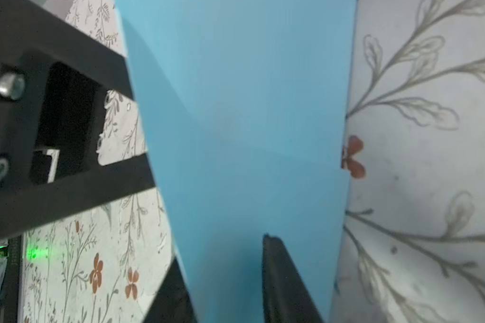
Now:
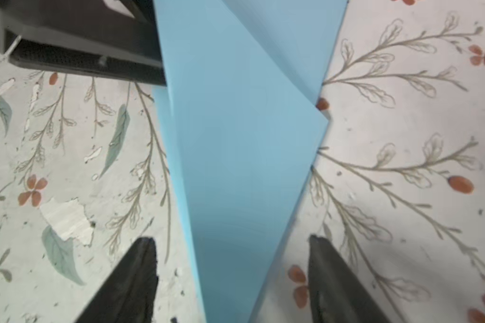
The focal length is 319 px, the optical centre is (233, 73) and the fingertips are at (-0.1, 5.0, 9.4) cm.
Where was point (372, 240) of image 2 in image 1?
out of view
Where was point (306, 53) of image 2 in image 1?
[315, 87]
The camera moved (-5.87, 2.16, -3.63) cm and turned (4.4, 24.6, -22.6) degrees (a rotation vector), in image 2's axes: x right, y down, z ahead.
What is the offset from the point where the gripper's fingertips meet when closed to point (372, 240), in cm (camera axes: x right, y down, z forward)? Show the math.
Match in image 1: out of view, so can't triangulate
Estimated depth ≈ 11.4 cm
Right of the camera ≈ 5.0 cm
Down from the camera ≈ 5.6 cm
From the fingertips = (right, down, depth) - fingertips = (5.0, 5.6, 11.4) - (-0.1, 5.0, 9.4) = (5.1, 0.6, 2.0) cm
Would closing now pinch that exact spot? no
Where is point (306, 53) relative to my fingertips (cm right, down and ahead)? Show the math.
Match in image 1: (315, 87)
Lens distortion: small
Corrected for the turn = (315, 87) rotated by (-4.4, -24.6, 22.6) degrees = (163, 115)
Disparity in x = 163 - 306 = -143 px
Pixels from centre = 163 - 233 = -70 px
Depth = (focal length × move right - pixels from centre × move ahead) / disparity = (319 × (-5.87) - (-70) × (-3.63)) / (-143) = (-1872.53 - 254.1) / (-143) = -2126.63 / (-143) = 14.9 cm
Right of the camera = (x - centre x) × depth / focal length = (306 - 233) × 14.9 / 319 = 3.4 cm
Down from the camera = (y - centre y) × depth / focal length = (53 - 73) × 14.9 / 319 = -0.9 cm
From the fingertips = (right, down, depth) - fingertips = (3.4, -0.9, 14.9) - (-0.1, 5.0, 9.4) = (3.5, -5.9, 5.5) cm
Would closing now pinch that exact spot? no
